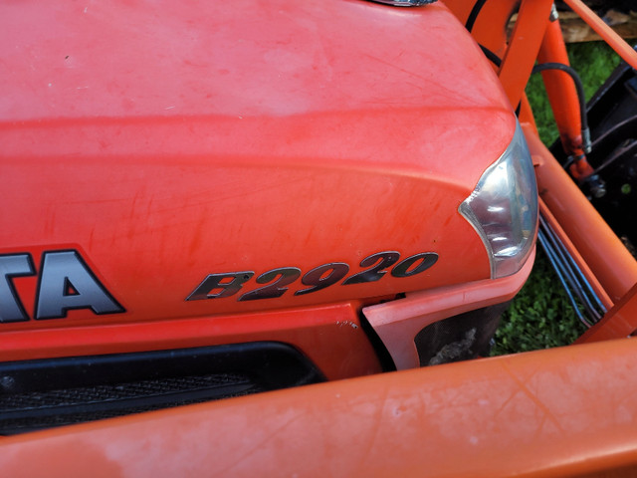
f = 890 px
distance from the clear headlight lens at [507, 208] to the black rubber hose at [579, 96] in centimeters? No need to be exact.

70 cm

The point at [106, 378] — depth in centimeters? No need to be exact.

115 cm

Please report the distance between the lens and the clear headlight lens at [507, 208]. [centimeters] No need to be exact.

115 cm

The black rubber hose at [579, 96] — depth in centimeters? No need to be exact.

175 cm

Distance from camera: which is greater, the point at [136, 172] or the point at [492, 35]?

The point at [492, 35]

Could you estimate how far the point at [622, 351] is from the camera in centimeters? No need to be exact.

102 cm

